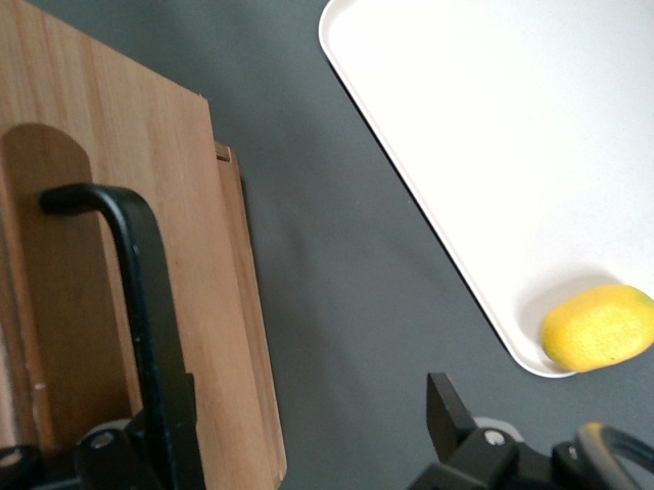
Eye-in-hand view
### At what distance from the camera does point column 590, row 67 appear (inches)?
Around 12.0 in.

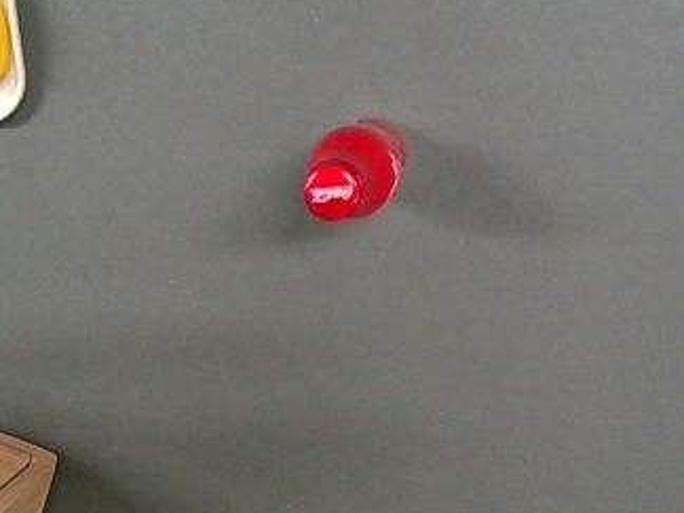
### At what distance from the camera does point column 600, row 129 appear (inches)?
Around 21.8 in.

